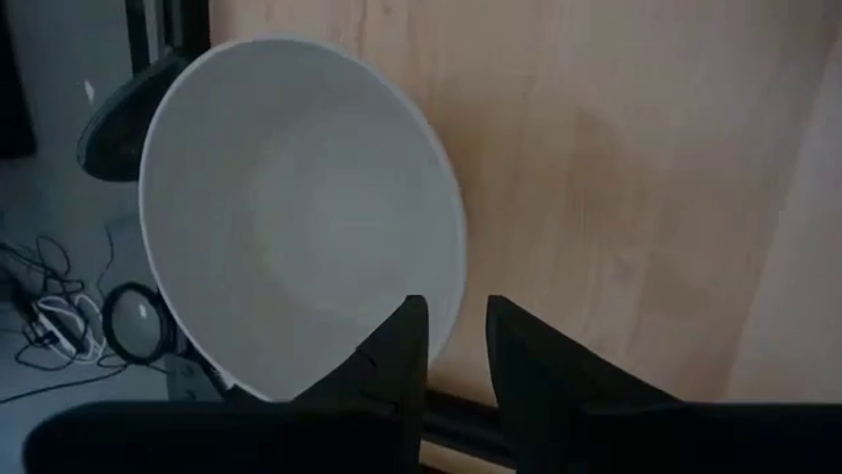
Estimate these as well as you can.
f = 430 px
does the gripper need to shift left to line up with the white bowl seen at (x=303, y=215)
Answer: yes
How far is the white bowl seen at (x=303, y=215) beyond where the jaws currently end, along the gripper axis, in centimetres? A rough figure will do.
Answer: roughly 15 centimetres
